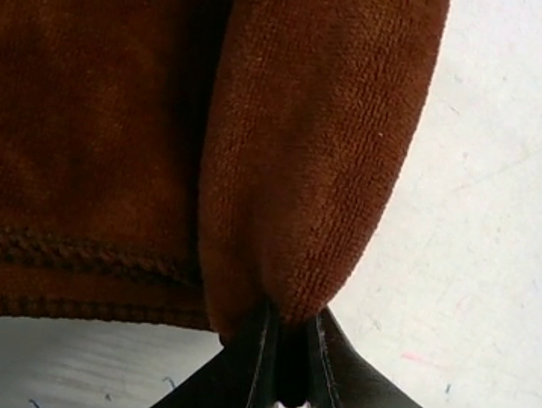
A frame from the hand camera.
Is the spot at pixel (491, 106) farther from the camera than the spot at pixel (229, 41), or is it the other way around? Answer in JSON.
=> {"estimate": "spot at pixel (491, 106)"}
Camera-to-spot at pixel (453, 158) range? Give it in centimeters. Answer in JSON.
=> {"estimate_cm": 25.2}
Can you tell how far the spot at pixel (50, 255) is from the camera? Give it in centimeters. Answer in JSON.
=> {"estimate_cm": 14.7}
At what distance from the camera does the spot at pixel (111, 261) appear? Give it in centimeters. Answer in JSON.
=> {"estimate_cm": 15.4}
Guess how far the spot at pixel (386, 114) is from the lens. Give it in centimeters. Answer in JSON.
=> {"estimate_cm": 14.2}
Guess how far the spot at pixel (252, 267) is from the lens. Give it in centimeters. Answer in JSON.
=> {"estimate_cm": 14.2}
What distance is there between the spot at pixel (229, 41) and the spot at pixel (453, 158)? Give it in centimeters. Answer in JSON.
=> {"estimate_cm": 13.9}
